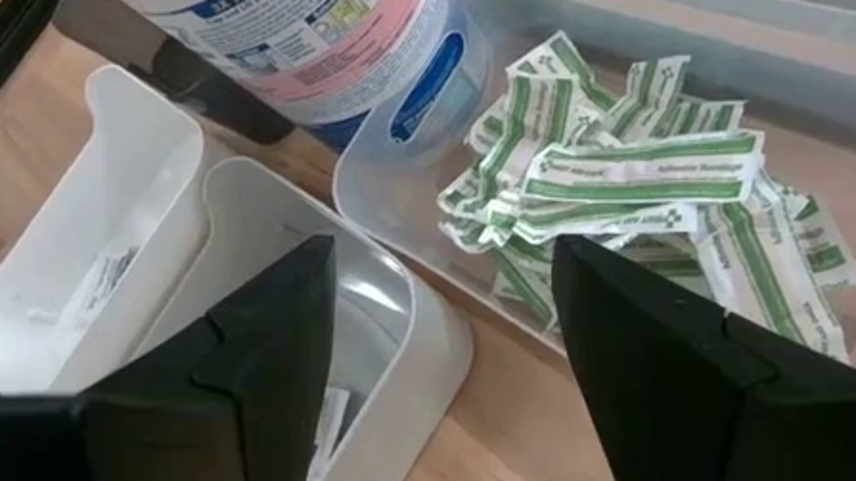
How far do I need to slide sideways to line up with the green-and-white strip at (x=696, y=167), in mm? That's 92 mm to the right.
Give me the depth of the green-and-white strip at (x=696, y=167). [mm] 211 mm from the camera.
